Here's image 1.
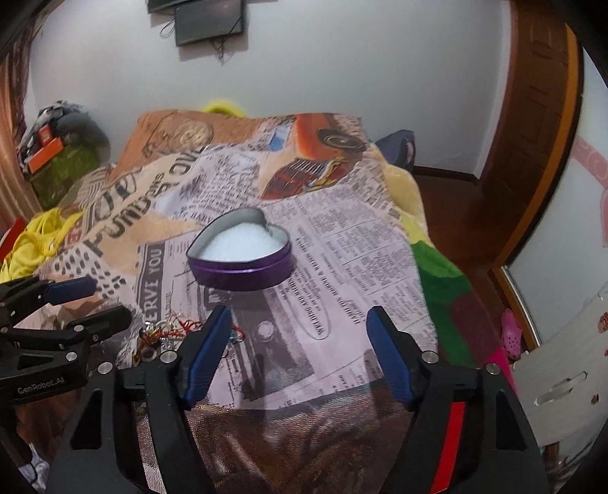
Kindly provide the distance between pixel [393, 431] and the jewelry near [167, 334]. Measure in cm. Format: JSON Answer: {"result_cm": 18.6}
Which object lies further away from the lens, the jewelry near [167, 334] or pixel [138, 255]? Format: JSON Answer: {"result": "pixel [138, 255]"}
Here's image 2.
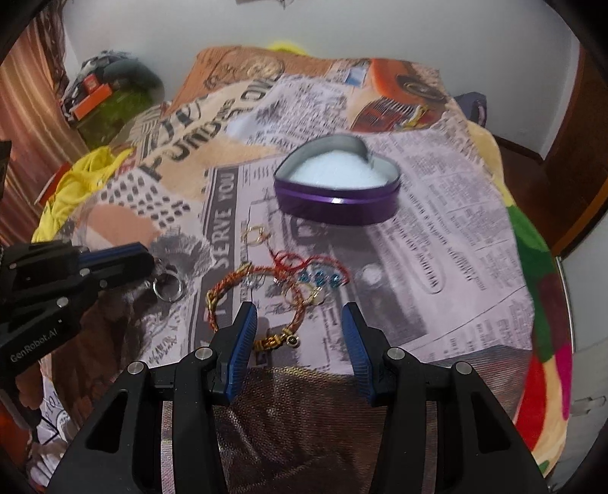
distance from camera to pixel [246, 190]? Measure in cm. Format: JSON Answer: {"result_cm": 21.8}
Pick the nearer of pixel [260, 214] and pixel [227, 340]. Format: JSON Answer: {"result": "pixel [227, 340]"}
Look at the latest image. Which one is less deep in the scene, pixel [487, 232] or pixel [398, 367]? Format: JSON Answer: {"result": "pixel [398, 367]"}
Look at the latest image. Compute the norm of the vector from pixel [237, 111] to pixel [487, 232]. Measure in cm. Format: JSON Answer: {"result_cm": 35.3}
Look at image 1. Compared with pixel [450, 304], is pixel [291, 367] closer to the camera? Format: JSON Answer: {"result": true}
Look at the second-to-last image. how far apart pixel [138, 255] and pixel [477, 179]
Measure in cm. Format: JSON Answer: {"result_cm": 229.2}
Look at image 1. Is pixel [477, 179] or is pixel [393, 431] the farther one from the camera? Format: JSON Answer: {"result": "pixel [477, 179]"}
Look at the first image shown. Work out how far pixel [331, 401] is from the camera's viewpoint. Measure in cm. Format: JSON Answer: {"result_cm": 12.9}
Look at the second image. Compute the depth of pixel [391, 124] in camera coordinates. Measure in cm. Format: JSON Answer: {"result_cm": 26.9}
